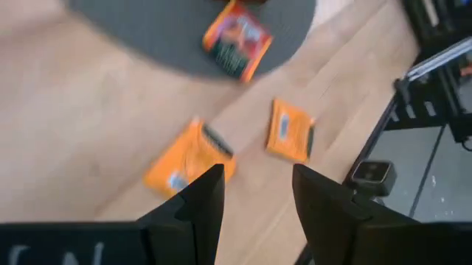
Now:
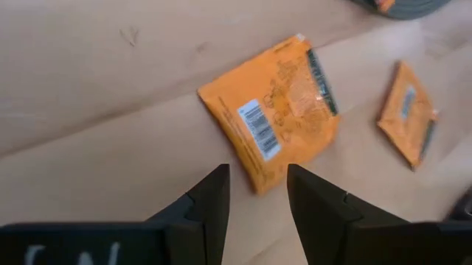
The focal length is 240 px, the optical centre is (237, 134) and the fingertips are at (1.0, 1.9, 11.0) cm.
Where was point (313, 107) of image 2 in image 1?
[213, 159]
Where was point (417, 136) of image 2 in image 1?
[301, 142]
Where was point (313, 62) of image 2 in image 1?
[208, 132]
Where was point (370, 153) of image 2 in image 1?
[268, 167]
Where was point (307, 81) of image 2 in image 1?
[205, 146]
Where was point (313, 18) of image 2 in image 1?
[202, 103]
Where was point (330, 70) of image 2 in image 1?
[223, 130]
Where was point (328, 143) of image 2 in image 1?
[232, 177]
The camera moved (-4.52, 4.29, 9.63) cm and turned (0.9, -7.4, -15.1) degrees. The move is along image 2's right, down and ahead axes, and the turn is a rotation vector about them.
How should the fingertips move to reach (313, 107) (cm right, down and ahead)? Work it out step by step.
Same point in image 1: (213, 159)
Lens distortion: small
Corrected for the turn = (213, 159) rotated by (-0.9, 7.4, 15.1) degrees = (238, 160)
Parallax in x = 238 - 313 = -75 px
Pixels from centre = 238 - 237 = 1 px
Depth = (focal length * move right - pixels from centre * move ahead) / parallax = (240 * (-4.52) - 1 * 9.63) / (-75) = (-1084.8 - 9.63) / (-75) = -1094.43 / (-75) = 14.6 cm
Right of the camera = (x - centre x) * depth / focal length = (313 - 237) * 14.6 / 240 = 4.6 cm
Down from the camera = (y - centre y) * depth / focal length = (107 - 134) * 14.6 / 240 = -1.6 cm
From the fingertips = (right, down, depth) - fingertips = (4.6, -1.6, 14.6) - (1.0, 1.9, 11.0) = (3.6, -3.5, 3.6) cm
Between the fingers? no
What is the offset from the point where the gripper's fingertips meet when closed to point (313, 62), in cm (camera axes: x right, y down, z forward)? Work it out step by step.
Same point in image 1: (208, 132)
Lens distortion: small
Corrected for the turn = (208, 132) rotated by (-0.9, 7.4, 15.1) degrees = (240, 132)
Parallax in x = 240 - 313 = -73 px
Pixels from centre = 240 - 237 = 3 px
Depth = (focal length * move right - pixels from centre * move ahead) / parallax = (240 * (-4.52) - 3 * 9.63) / (-73) = (-1084.8 - 28.89) / (-73) = -1113.69 / (-73) = 15.3 cm
Right of the camera = (x - centre x) * depth / focal length = (313 - 237) * 15.3 / 240 = 4.8 cm
Down from the camera = (y - centre y) * depth / focal length = (62 - 134) * 15.3 / 240 = -4.6 cm
From the fingertips = (right, down, depth) - fingertips = (4.8, -4.6, 15.3) - (1.0, 1.9, 11.0) = (3.8, -6.5, 4.3) cm
Between the fingers? no
